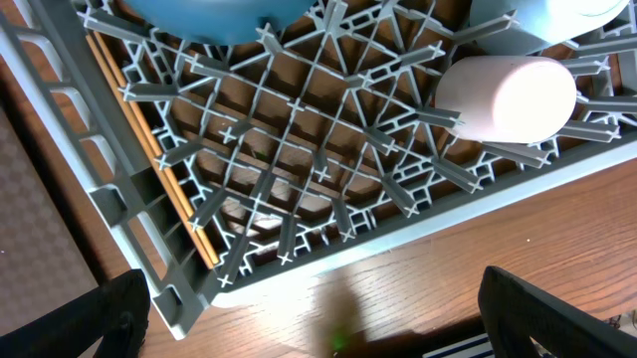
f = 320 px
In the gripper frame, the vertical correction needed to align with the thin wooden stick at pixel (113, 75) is 36mm up.
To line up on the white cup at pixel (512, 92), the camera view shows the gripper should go up.
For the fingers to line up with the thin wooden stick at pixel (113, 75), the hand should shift 182mm left.
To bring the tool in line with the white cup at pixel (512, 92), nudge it right.
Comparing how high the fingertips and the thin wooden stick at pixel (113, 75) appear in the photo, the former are lower.
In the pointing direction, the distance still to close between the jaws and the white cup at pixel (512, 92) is 147mm.
